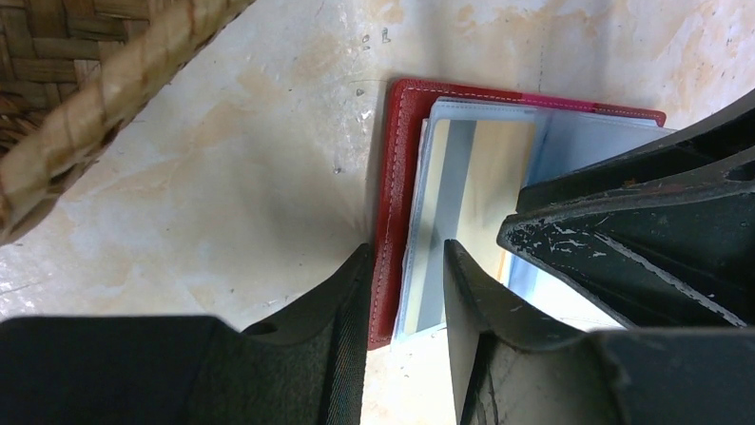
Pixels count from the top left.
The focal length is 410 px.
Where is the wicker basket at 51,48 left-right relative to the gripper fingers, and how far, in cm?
7.9 centimetres left.

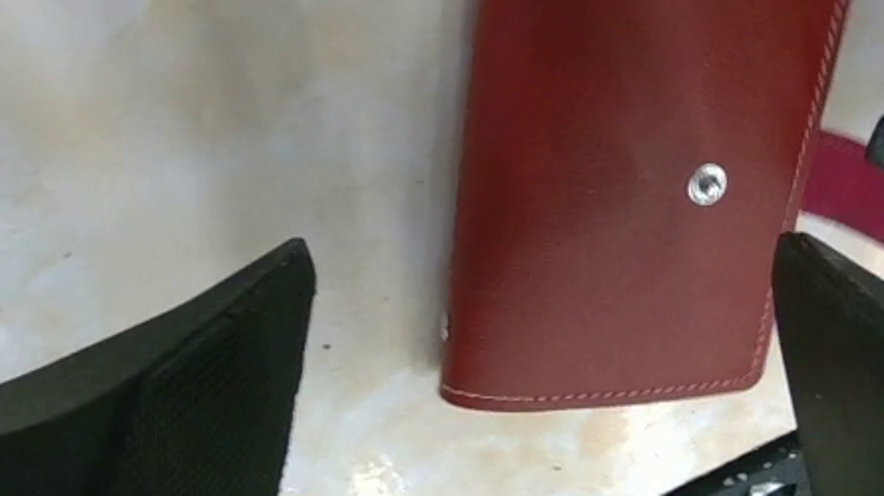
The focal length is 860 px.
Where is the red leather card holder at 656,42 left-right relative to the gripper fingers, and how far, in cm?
2.0 centimetres right.

